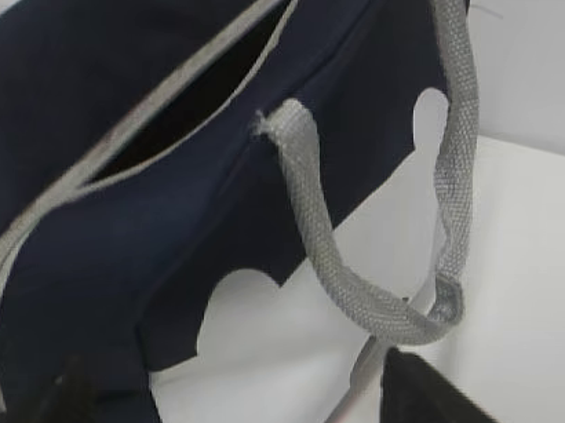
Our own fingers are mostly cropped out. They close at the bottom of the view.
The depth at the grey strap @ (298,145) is 0.193 metres.
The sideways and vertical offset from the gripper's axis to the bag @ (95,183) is 0.040 metres to the left and 0.011 metres up.
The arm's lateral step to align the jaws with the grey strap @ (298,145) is 0.020 metres to the right.
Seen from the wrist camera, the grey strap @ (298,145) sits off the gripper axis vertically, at 0.024 metres up.
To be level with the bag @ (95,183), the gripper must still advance 0.094 metres.
